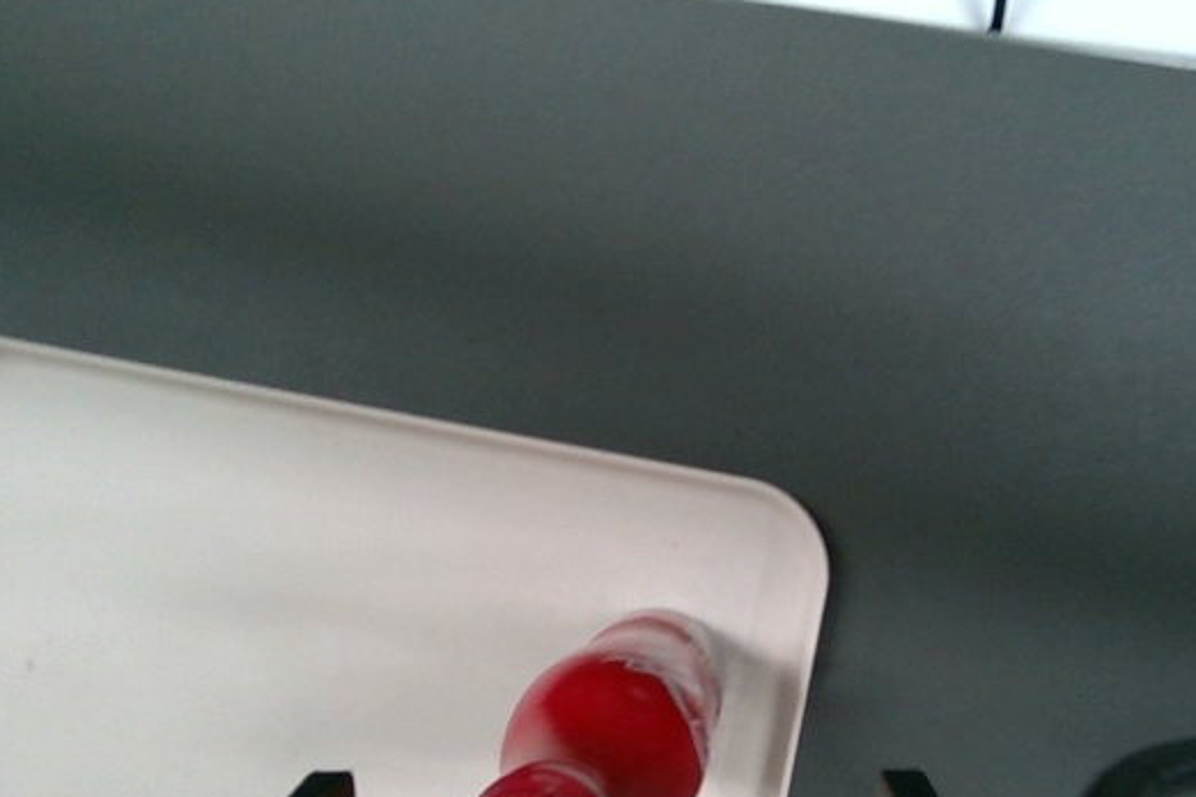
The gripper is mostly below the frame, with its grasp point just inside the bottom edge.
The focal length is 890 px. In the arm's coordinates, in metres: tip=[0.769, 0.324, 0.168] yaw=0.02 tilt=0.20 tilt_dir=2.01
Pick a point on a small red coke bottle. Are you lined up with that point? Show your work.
Small red coke bottle: at (602, 756)
Where the gripper would land: (642, 720)
Gap right in the image ≈ -0.008 m
Gap up in the image ≈ -0.007 m
Image right, in the arm's axes = (cos(yaw), sin(yaw)) = (cos(0.02), sin(0.02)) = (1.000, 0.020)
Image up, in the arm's axes = (-sin(yaw), cos(yaw)) = (-0.020, 1.000)
Move = gap right × image right + gap up × image up = -0.008 × (1.000, 0.020) + (-0.007) × (-0.020, 1.000) = (-0.008, -0.007) m
Target = tip + move = (0.769, 0.324) + (-0.008, -0.007) = (0.761, 0.317) m
Length of the move = √((-0.008)² + (-0.007)²) = 0.011 m
Lined up (within 0.02 m)? 0.011 < 0.02, so yes
